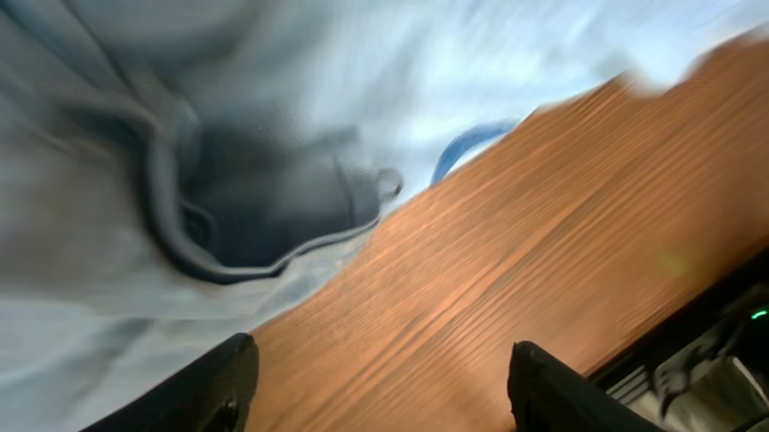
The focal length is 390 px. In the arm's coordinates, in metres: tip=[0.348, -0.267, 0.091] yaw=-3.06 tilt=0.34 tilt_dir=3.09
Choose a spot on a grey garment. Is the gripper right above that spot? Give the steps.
Grey garment: pixel (297, 95)
Where the gripper would land: (337, 251)
Offset right in the image: about -0.004 m
Offset up in the image: about 0.046 m
Image right, in the arm's axes = (cos(yaw), sin(yaw)) = (cos(-3.06), sin(-3.06)) = (-0.997, -0.082)
Image up, in the arm's axes = (-sin(yaw), cos(yaw)) = (0.082, -0.997)
Move = offset right * image right + offset up * image up = -0.004 * (-0.997, -0.082) + 0.046 * (0.082, -0.997) = (0.008, -0.046) m
New position = tip + move = (0.348, -0.267) + (0.008, -0.046) = (0.356, -0.313) m
Distance to move = sqrt(0.008^2 + (-0.046)^2) = 0.047 m
Lined up (within 0.02 m)? 0.047 >= 0.02, so no
